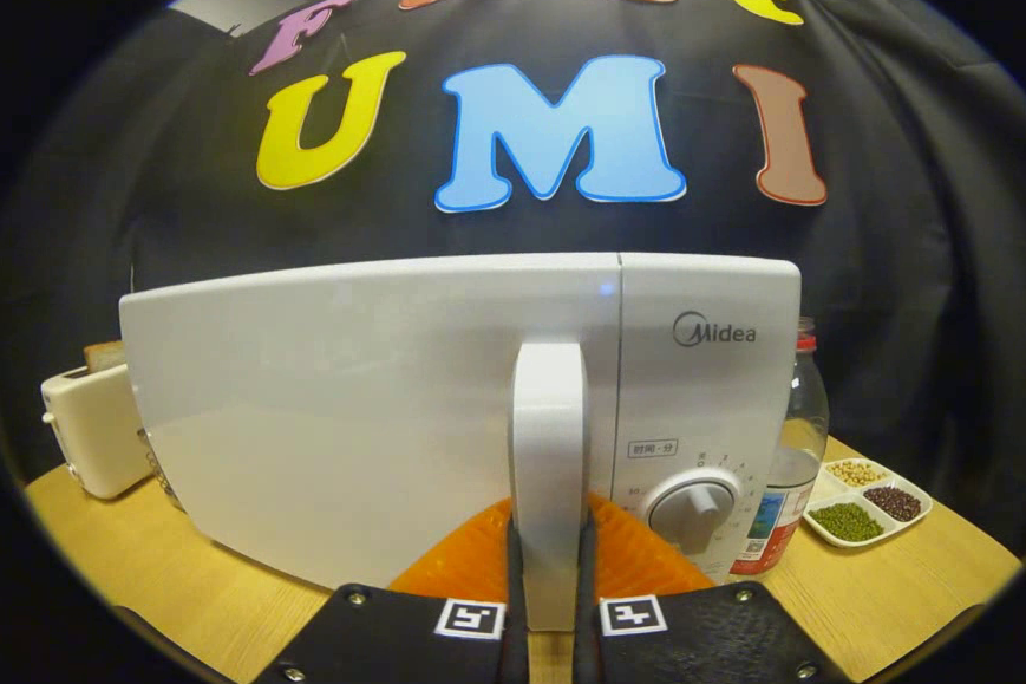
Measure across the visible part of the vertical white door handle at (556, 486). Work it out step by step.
Physical size: about 2.1 cm
Edges: (511, 486), (585, 486)
Size in pixels = 585 - 511 = 74 px
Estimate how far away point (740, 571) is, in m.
0.18
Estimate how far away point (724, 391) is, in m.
0.13
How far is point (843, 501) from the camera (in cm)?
26.3
